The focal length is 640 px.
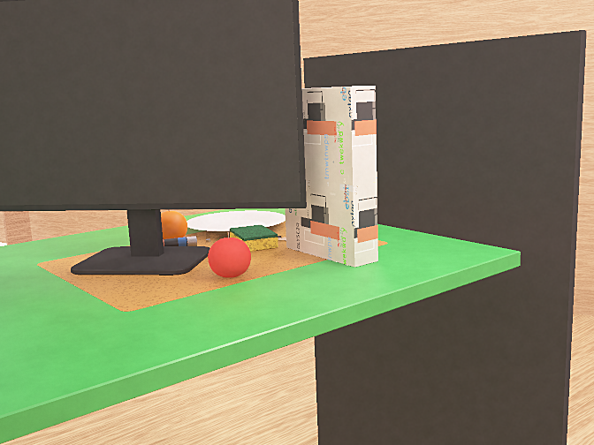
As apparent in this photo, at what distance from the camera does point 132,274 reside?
1.108 m

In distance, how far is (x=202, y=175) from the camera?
1.135 metres

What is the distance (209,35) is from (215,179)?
0.246 metres

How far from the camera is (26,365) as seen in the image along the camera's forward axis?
0.752 meters

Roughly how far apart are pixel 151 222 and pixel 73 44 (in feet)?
1.110

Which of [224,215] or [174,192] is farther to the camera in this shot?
[224,215]

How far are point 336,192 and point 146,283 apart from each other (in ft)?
1.163

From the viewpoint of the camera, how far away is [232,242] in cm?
104.8

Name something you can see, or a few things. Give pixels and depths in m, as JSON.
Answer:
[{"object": "box", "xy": [338, 177], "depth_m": 1.094}, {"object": "monitor", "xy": [134, 112], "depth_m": 1.132}, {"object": "plate", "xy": [234, 221], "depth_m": 1.523}, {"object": "sponge", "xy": [255, 237], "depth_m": 1.236}]

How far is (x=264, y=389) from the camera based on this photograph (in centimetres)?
269.8

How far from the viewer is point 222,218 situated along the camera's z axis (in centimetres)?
153.7

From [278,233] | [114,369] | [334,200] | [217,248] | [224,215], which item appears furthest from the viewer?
[224,215]

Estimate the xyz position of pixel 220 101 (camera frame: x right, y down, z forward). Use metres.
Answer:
(-0.132, -0.210, 1.102)

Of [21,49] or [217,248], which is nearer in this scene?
[217,248]

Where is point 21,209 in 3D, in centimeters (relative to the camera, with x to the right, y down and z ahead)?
(-51.5, -2.4, 120.8)

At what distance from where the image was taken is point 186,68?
1.100m

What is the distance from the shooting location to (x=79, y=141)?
1160 millimetres

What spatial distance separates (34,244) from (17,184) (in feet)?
0.751
